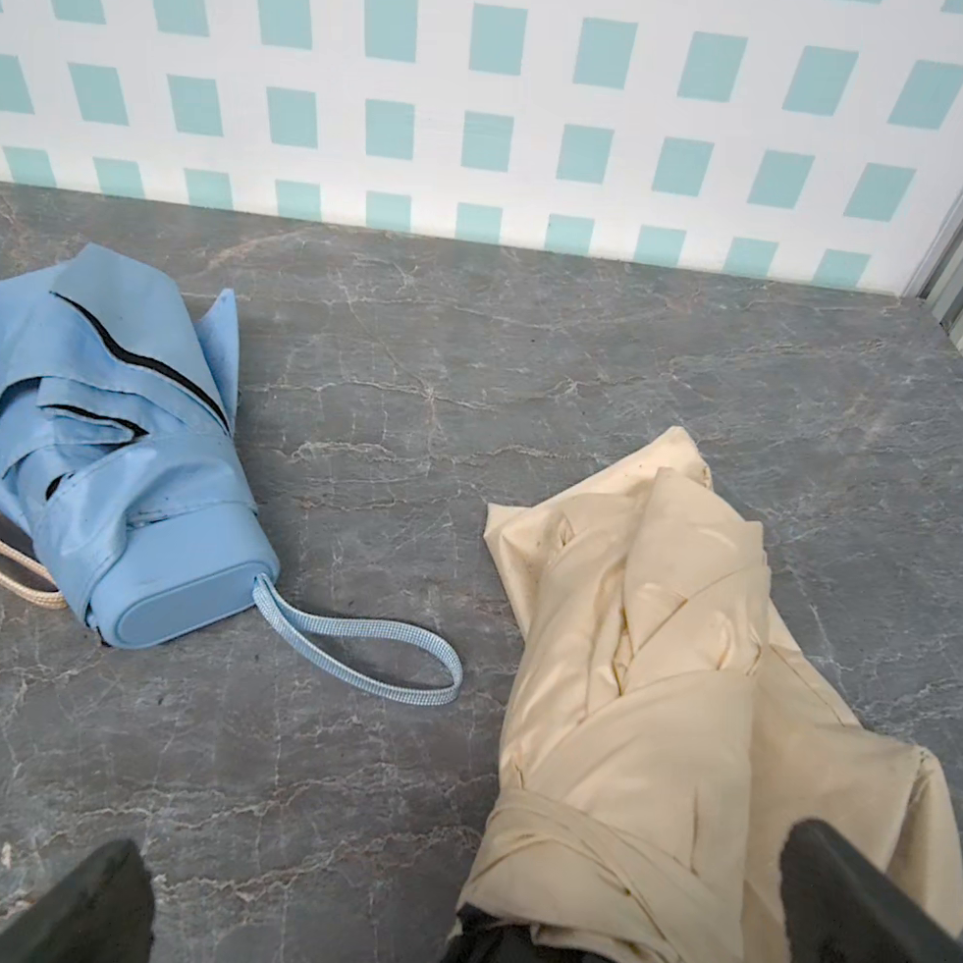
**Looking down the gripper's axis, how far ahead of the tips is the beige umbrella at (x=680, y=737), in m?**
about 0.050m

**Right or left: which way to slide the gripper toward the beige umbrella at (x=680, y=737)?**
right

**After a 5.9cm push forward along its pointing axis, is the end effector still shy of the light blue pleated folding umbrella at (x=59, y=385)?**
yes

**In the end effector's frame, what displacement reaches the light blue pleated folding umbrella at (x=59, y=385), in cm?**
12.7cm left / 2.9cm up / 14.1cm forward

